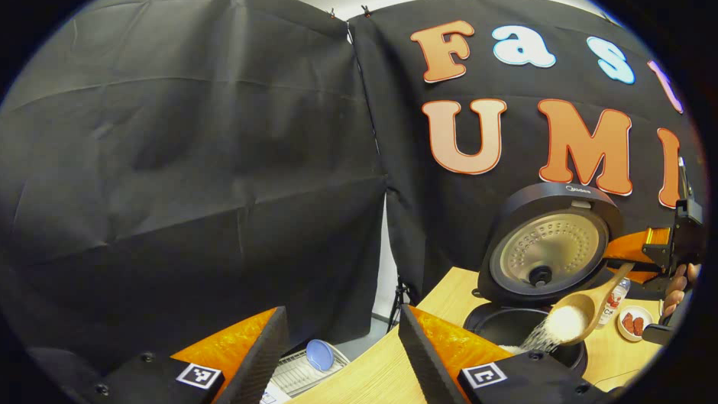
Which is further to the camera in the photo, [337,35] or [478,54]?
[337,35]

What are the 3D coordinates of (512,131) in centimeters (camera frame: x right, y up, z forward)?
(52.6, 27.7, 68.5)

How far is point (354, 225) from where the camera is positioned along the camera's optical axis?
3.176 ft

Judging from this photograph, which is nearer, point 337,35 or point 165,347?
point 165,347

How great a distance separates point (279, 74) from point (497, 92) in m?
0.743

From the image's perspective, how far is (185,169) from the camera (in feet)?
1.418

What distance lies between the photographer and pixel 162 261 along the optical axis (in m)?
0.375

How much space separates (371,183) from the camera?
1.025 metres

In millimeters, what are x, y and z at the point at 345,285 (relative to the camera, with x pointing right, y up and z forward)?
(-57, -435, 1063)

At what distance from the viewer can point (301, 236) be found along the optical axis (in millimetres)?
713

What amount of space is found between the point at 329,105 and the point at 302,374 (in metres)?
1.516

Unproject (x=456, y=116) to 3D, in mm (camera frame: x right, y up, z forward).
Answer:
(378, 374, 837)

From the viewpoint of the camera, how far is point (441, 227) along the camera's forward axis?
1.037 metres

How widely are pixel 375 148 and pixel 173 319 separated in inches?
41.58

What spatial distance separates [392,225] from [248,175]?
0.766 metres

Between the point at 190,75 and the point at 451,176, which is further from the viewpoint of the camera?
the point at 451,176

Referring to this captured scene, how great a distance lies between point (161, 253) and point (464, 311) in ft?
2.602

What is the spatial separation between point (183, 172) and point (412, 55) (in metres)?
1.023

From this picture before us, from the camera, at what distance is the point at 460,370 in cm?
6.6

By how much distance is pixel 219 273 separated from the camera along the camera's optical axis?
1.615ft

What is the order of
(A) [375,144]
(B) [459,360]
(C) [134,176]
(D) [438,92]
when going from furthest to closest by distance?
1. (A) [375,144]
2. (D) [438,92]
3. (C) [134,176]
4. (B) [459,360]

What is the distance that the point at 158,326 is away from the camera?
1.169 feet

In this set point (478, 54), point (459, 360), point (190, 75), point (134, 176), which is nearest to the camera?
point (459, 360)
